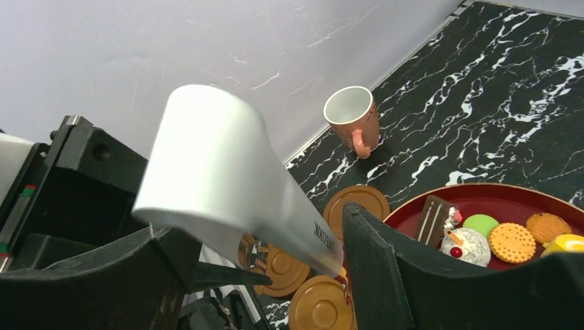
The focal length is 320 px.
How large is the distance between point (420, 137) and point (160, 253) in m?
0.515

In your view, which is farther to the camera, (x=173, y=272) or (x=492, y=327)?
(x=173, y=272)

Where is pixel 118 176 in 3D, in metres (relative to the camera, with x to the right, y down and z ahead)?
(-0.082, 0.005, 0.147)

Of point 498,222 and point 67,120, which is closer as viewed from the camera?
point 67,120

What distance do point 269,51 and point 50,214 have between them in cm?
48.1

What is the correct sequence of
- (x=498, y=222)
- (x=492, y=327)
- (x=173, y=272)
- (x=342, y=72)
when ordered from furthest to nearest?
(x=342, y=72)
(x=498, y=222)
(x=173, y=272)
(x=492, y=327)

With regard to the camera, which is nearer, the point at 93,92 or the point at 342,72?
the point at 93,92

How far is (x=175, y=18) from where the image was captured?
1.492 ft

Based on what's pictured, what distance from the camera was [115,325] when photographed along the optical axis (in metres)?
0.070

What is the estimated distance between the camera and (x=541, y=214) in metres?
0.385

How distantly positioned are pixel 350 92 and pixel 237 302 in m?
0.397

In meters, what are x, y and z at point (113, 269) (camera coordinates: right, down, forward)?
(-0.041, 0.024, 0.071)

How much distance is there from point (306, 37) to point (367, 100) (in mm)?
169

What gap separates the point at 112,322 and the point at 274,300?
45.7 centimetres

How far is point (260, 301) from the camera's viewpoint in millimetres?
501

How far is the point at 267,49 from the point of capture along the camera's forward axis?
550 mm

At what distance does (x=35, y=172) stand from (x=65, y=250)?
0.127 ft

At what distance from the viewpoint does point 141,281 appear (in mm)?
83

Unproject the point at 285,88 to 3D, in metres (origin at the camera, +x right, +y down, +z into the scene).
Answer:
(-0.012, -0.148, 0.610)

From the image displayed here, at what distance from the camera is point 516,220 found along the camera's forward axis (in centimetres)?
39.9

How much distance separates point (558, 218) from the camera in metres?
0.375

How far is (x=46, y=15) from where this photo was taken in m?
0.384

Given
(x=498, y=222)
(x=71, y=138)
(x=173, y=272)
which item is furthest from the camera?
(x=498, y=222)
